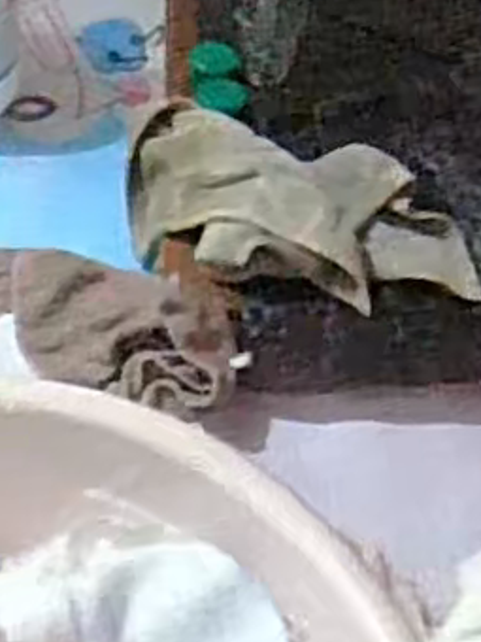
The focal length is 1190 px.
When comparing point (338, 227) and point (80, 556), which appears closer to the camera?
point (80, 556)

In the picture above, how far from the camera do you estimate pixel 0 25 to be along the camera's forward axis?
0.916m

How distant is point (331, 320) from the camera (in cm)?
83.6

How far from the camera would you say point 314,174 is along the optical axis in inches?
33.46

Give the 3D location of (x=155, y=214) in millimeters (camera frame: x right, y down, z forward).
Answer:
(-63, -79, 885)

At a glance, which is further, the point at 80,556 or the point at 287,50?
the point at 287,50

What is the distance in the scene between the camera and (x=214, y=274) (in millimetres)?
813

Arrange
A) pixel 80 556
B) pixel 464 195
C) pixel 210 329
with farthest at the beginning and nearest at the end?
pixel 464 195 > pixel 210 329 > pixel 80 556

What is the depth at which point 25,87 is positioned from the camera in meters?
1.043

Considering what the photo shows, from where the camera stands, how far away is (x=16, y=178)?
3.170ft

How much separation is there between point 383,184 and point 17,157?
1.023 ft

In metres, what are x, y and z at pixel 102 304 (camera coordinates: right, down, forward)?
(-0.096, -0.011, 0.831)

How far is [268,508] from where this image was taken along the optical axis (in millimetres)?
615

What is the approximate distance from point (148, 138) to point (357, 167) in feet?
0.511

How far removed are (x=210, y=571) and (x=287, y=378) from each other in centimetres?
23.2

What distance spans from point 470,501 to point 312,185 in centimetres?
24.0

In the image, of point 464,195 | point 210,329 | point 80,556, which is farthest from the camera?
point 464,195

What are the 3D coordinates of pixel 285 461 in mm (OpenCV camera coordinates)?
(30, 94, 844)

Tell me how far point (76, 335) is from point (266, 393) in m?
0.137

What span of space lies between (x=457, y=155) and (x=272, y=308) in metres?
0.235

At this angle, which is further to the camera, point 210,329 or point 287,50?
point 287,50

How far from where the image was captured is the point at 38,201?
95.3 cm

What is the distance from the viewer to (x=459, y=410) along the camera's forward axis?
0.857 metres
